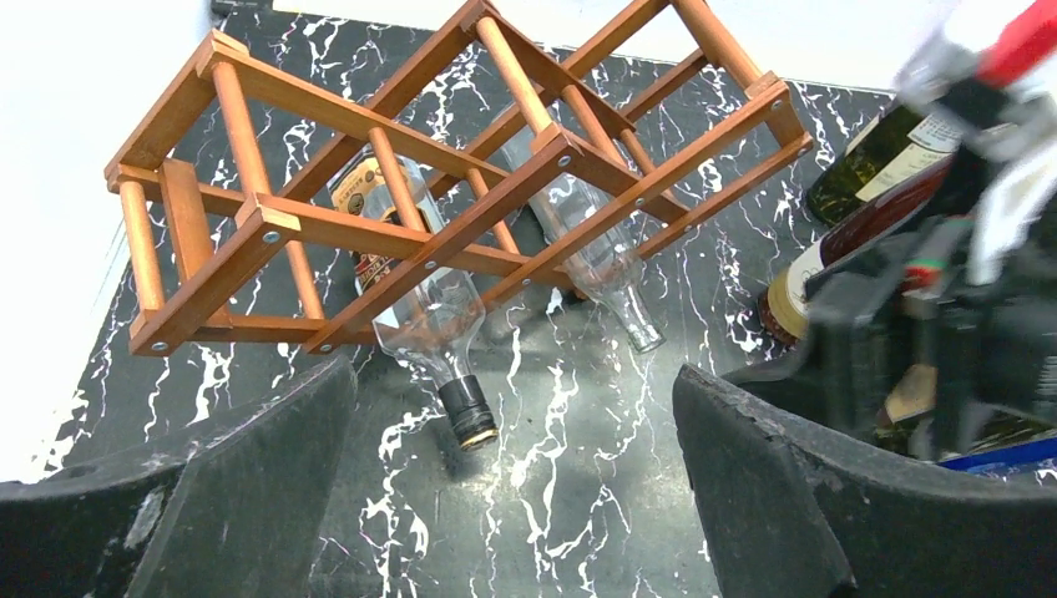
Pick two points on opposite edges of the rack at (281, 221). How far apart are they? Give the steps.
Actual size ≈ 45.9 cm
Opposite edges: (124, 210), (802, 127)
Size in pixels = √((802 - 124)² + (210 - 127)²) = 683 px
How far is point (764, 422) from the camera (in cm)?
9.8
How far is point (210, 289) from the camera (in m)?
0.269
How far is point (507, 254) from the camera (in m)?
0.401
